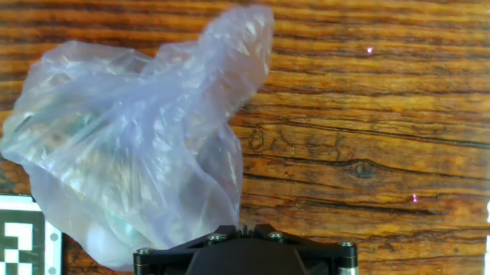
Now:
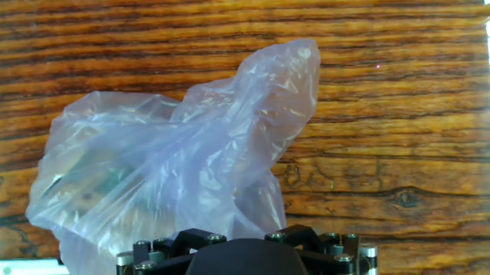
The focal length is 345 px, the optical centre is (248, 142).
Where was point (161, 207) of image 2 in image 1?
[120, 150]
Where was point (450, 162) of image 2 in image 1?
[407, 140]
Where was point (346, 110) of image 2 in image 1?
[313, 82]
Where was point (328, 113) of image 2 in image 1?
[295, 84]
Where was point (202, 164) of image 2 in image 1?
[157, 114]
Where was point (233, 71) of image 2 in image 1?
hidden
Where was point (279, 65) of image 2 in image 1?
[234, 28]
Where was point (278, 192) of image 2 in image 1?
[238, 152]
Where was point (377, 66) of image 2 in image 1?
[347, 43]
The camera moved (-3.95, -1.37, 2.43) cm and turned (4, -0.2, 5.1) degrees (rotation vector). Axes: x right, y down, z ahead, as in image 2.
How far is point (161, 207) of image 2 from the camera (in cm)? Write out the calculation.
Same point in image 1: (120, 150)
Lens distortion: small
Without the rotation = (120, 150) rotated by (-4, 0.2, -5.1) degrees = (123, 185)
Disparity in x = 123 − 161 = -38 px
Pixels from centre = 123 − 248 = -125 px
Depth = (focal length × move right − pixels from centre × move ahead) / disparity = (345 × (-3.95) − (-125) × 2.43) / (-38) = (-1362.75 − (-303.75)) / (-38) = -1059 / (-38) = 27.9 cm
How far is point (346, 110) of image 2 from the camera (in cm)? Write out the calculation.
Same point in image 1: (313, 82)
Lens distortion: small
Without the rotation = (313, 82) rotated by (-4, 0.2, -5.1) degrees = (309, 101)
Disparity in x = 309 − 346 = -37 px
Pixels from centre = 309 − 248 = 61 px
Depth = (focal length × move right − pixels from centre × move ahead) / disparity = (345 × (-3.95) − 61 × 2.43) / (-37) = (-1362.75 − 148.23) / (-37) = -1510.98 / (-37) = 40.8 cm
